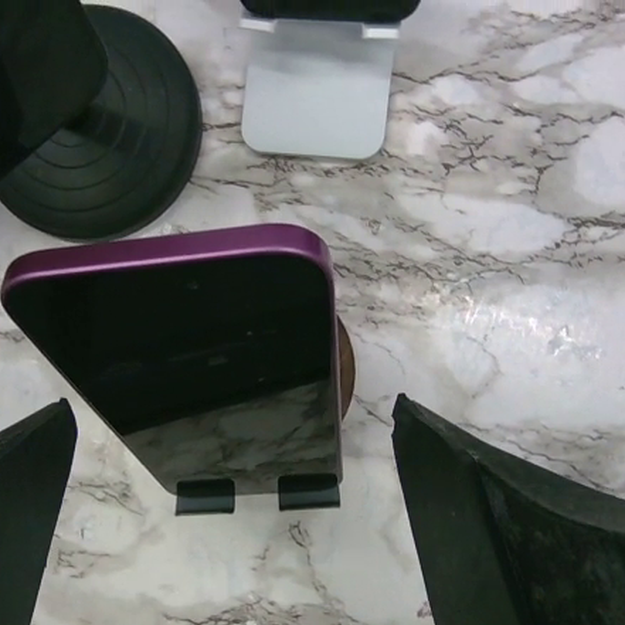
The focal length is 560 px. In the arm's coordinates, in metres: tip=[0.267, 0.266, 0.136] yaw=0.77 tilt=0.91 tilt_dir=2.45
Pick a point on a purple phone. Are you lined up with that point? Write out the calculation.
Purple phone: at (196, 339)
Going straight down, the gripper lands at: (238, 412)
Offset right in the picture ≈ -0.005 m
Offset up in the picture ≈ 0.020 m
Picture right, in the arm's axes = (cos(yaw), sin(yaw)) = (cos(0.77), sin(0.77)) = (0.718, 0.696)
Picture up, in the arm's axes = (-sin(yaw), cos(yaw)) = (-0.696, 0.718)
Move = offset right × picture right + offset up × picture up = -0.005 × (0.718, 0.696) + 0.020 × (-0.696, 0.718) = (-0.018, 0.011) m
Target = tip + move = (0.267, 0.266) + (-0.018, 0.011) = (0.249, 0.277) m
Length of the move = √((-0.018)² + 0.011²) = 0.021 m
Lined up (within 0.02 m)? 0.021 ≥ 0.02, so no
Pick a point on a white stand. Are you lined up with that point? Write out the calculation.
White stand: at (318, 84)
Going straight down, the gripper lands at: (238, 412)
Offset right in the picture ≈ 0.023 m
Offset up in the picture ≈ 0.142 m
Picture right, in the arm's axes = (cos(yaw), sin(yaw)) = (cos(0.77), sin(0.77)) = (0.718, 0.696)
Picture up, in the arm's axes = (-sin(yaw), cos(yaw)) = (-0.696, 0.718)
Move = offset right × picture right + offset up × picture up = 0.023 × (0.718, 0.696) + 0.142 × (-0.696, 0.718) = (-0.082, 0.118) m
Target = tip + move = (0.267, 0.266) + (-0.082, 0.118) = (0.185, 0.384) m
Length of the move = √((-0.082)² + 0.118²) = 0.144 m
Lined up (within 0.02 m)? 0.144 ≥ 0.02, so no
